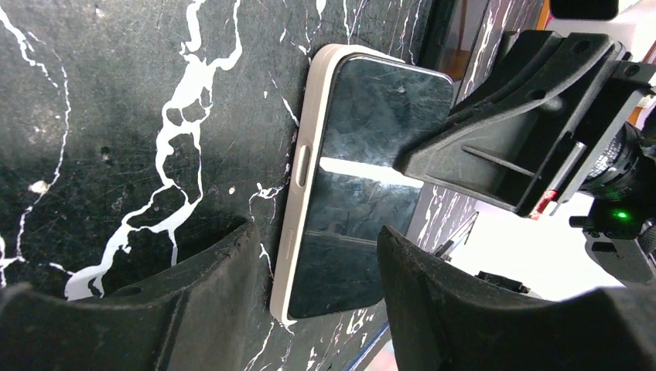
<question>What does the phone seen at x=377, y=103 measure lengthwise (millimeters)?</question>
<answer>141</answer>
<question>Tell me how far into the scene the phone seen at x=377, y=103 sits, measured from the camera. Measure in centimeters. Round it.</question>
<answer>15</answer>
